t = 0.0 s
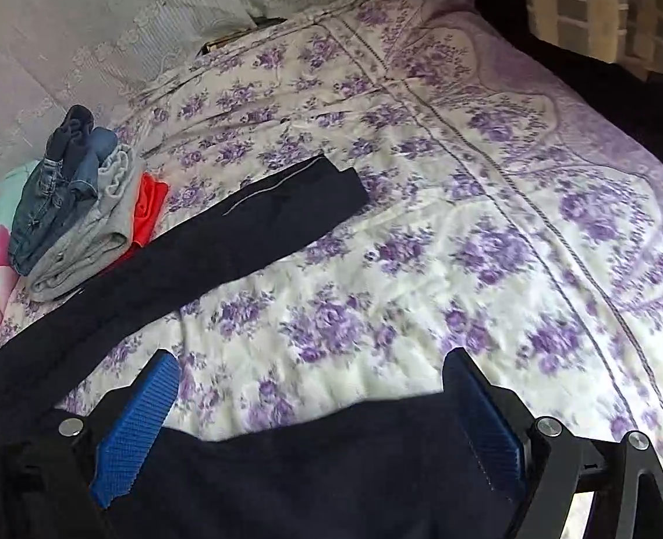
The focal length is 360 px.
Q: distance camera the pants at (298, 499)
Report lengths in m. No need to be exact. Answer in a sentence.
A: Its depth is about 0.20 metres.
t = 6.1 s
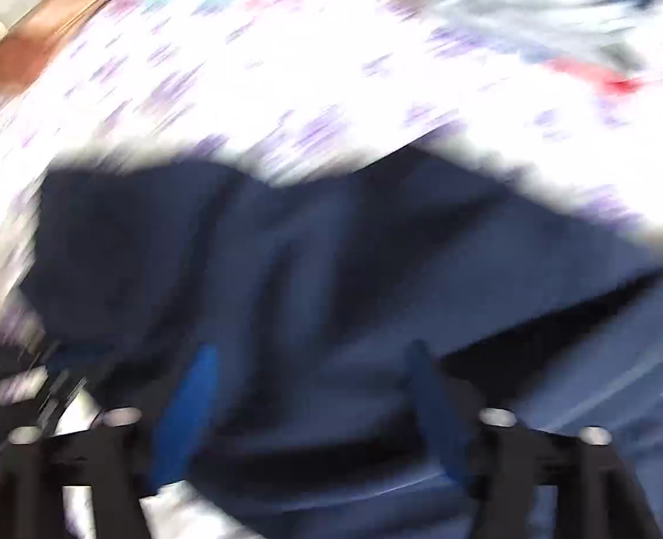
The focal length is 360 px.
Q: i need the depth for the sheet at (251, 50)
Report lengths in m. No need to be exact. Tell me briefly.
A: Roughly 0.30 metres.
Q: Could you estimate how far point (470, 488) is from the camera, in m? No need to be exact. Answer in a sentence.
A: The camera is 0.06 metres from point (470, 488).
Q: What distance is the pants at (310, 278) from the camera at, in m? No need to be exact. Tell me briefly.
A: About 0.21 metres.
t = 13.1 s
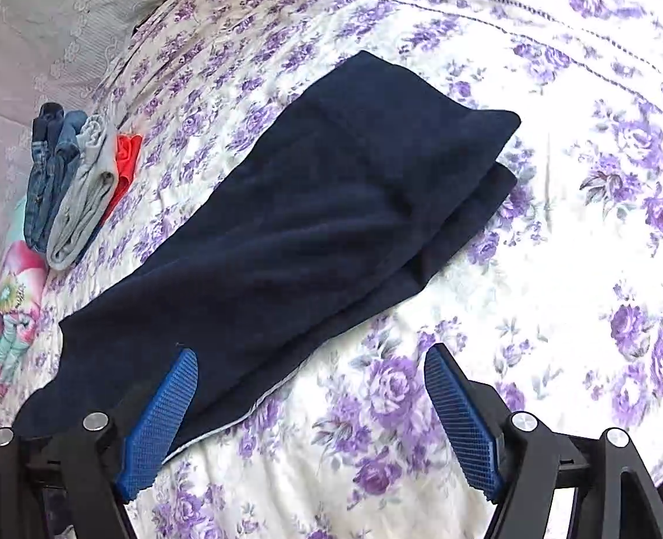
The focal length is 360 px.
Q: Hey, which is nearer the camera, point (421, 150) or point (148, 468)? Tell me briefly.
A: Point (148, 468), by the look of it.
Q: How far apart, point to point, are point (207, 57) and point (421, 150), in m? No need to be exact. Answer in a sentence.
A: I get 0.51 metres.
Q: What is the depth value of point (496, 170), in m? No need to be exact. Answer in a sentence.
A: It's about 0.15 metres away.
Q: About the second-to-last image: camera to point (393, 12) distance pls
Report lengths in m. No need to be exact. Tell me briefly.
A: Around 0.31 metres.
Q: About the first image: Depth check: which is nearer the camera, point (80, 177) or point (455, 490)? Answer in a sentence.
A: Point (455, 490) is nearer the lens.
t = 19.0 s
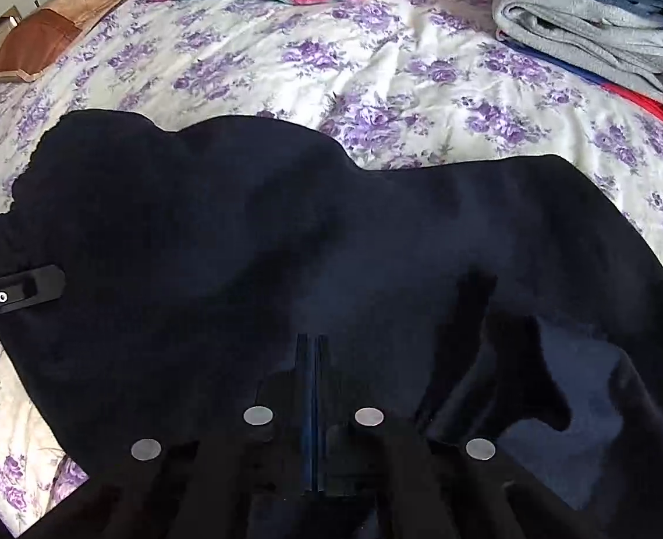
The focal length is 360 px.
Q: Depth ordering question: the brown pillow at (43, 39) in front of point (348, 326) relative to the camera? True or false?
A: False.
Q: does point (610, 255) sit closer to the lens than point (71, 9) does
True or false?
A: True.
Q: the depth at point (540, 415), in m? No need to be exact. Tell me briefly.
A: 0.11 metres from the camera.
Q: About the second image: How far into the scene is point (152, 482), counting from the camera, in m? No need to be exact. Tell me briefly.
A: About 0.06 metres from the camera.
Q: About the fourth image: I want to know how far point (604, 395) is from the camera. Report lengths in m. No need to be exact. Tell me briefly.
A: Approximately 0.11 metres.
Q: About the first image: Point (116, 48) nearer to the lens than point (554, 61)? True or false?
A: False.
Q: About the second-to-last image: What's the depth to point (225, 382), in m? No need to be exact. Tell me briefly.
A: Estimated at 0.19 metres.
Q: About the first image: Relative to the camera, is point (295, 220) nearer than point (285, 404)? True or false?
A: False.
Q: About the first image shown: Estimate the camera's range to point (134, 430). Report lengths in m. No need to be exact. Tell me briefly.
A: 0.08 metres from the camera.
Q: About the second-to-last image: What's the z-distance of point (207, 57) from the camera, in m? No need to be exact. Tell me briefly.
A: About 0.50 metres.
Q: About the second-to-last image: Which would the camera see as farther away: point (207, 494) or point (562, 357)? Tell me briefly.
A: Probably point (207, 494).
